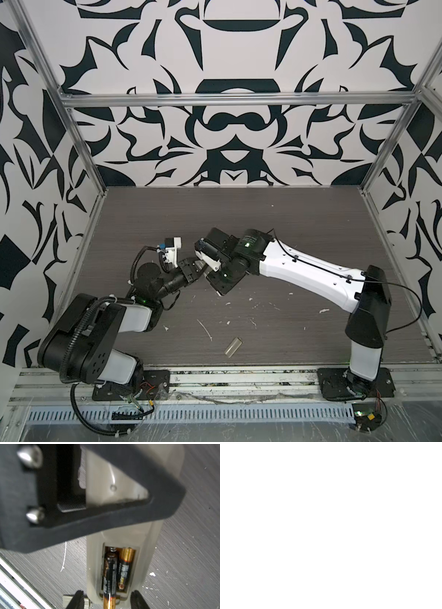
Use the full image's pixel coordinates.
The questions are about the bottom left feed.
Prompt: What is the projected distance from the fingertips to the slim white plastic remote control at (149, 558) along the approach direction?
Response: 0.9 cm.

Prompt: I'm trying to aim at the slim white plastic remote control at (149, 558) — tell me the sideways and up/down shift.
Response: Right by 3.0 cm / up by 2.6 cm.

